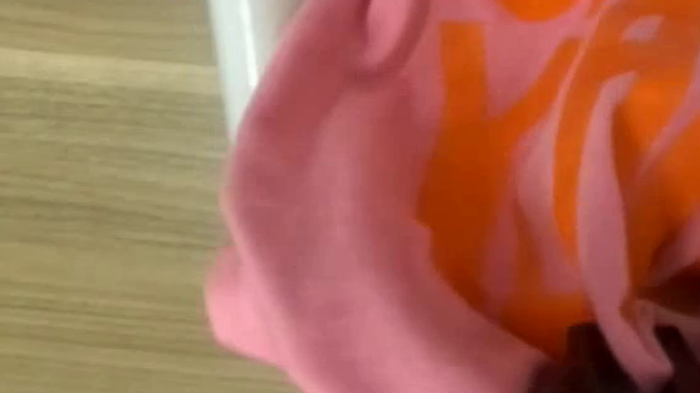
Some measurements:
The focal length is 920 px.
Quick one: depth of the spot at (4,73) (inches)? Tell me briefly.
The camera depth at the spot at (4,73) is 14.5 inches.
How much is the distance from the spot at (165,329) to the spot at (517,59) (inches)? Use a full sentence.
The vector from the spot at (165,329) to the spot at (517,59) has a length of 10.3 inches.
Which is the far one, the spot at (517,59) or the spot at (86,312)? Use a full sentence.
Of the two, the spot at (517,59) and the spot at (86,312), the farther is the spot at (86,312).
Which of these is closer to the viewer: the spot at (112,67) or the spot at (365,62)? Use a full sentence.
Comparing how far the spot at (112,67) and the spot at (365,62) are from the camera, the nearer is the spot at (365,62).
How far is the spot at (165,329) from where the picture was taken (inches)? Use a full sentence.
The range from the camera to the spot at (165,329) is 16.3 inches.
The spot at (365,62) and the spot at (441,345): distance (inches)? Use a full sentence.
From the spot at (365,62) to the spot at (441,345) it is 2.6 inches.
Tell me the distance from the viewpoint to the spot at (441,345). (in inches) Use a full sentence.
Measured from the camera, the spot at (441,345) is 6.2 inches away.
